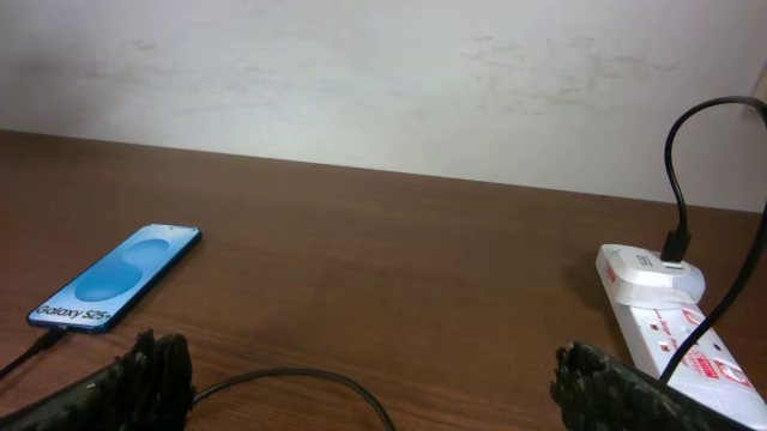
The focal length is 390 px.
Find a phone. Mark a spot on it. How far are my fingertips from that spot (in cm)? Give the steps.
Where the fingertips would meet: at (379, 356), depth: about 9.5 cm
Phone: at (91, 303), depth: about 33.8 cm
Forward = object depth - fingertip depth = 33.8 - 9.5 = 24.3 cm
Right of the fingertips: about -25.3 cm
Down from the fingertips: about 4.4 cm
Total distance = sqrt(forward^2 + right^2 + down^2) = sqrt(24.3^2 + (-25.3)^2 + 4.4^2) = 35.4 cm
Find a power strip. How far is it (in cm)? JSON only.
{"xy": [710, 377], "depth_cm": 26.8}
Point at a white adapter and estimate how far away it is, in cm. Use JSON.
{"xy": [653, 289], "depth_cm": 31.9}
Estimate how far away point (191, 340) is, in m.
0.317
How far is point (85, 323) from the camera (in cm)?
31.8
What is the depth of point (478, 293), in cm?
37.9
